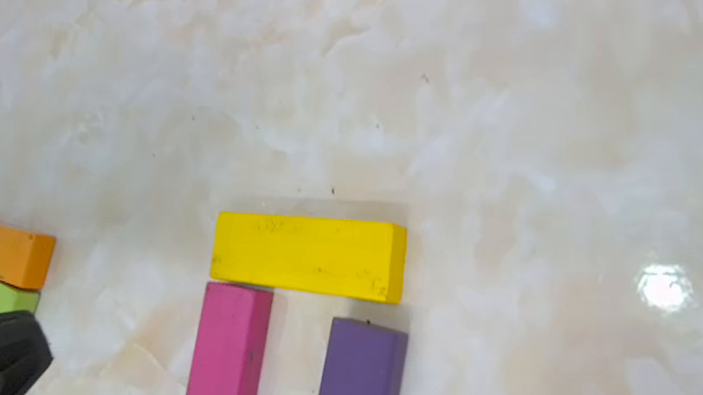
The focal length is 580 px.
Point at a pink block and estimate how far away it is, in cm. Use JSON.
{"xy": [227, 364], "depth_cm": 25.4}
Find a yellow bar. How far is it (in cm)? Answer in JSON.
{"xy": [325, 255], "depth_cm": 24.6}
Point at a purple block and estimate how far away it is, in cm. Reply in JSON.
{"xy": [365, 349], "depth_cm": 22.9}
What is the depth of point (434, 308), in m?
0.237
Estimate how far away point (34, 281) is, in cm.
33.3
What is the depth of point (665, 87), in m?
0.221
